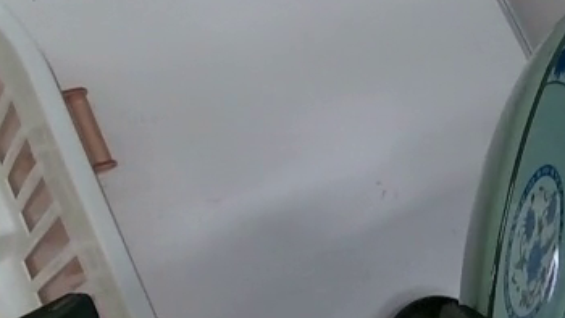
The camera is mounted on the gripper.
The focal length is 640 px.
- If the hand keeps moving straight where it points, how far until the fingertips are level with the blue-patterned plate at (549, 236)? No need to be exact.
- 6cm
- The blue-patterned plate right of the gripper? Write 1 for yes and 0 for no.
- 1
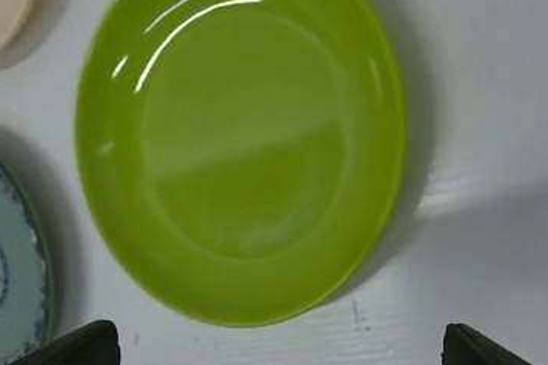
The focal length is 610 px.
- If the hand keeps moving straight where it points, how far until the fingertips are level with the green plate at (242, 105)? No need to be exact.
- 12cm
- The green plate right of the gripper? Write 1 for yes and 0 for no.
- 0
